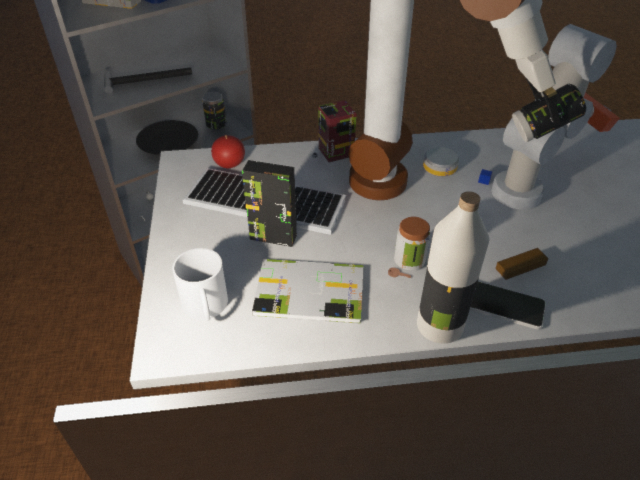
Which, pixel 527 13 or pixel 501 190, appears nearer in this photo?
pixel 527 13

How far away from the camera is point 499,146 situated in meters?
1.505

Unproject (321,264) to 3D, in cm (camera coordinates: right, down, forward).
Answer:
(0.3, 5.0, 117.7)

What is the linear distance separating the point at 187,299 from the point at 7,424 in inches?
52.01

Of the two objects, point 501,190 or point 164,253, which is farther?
point 501,190

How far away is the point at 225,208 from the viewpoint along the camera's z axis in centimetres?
130.3

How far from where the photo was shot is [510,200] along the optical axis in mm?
1309

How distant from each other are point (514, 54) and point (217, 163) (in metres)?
0.743

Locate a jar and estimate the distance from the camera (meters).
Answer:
[412,243], 1.124 meters

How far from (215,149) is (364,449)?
0.831m

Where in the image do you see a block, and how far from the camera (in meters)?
(521, 263), 1.169 meters

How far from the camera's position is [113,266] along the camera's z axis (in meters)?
2.484

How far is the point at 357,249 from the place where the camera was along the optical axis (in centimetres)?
122.7

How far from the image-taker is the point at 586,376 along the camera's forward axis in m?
0.755

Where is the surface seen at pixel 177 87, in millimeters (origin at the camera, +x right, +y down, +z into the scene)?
(-483, -517, 1939)

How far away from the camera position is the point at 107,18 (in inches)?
66.35

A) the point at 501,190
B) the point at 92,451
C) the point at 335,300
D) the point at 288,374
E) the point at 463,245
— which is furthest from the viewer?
the point at 288,374

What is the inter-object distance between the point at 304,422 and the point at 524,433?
13.53 inches

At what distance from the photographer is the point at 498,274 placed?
46.26 inches
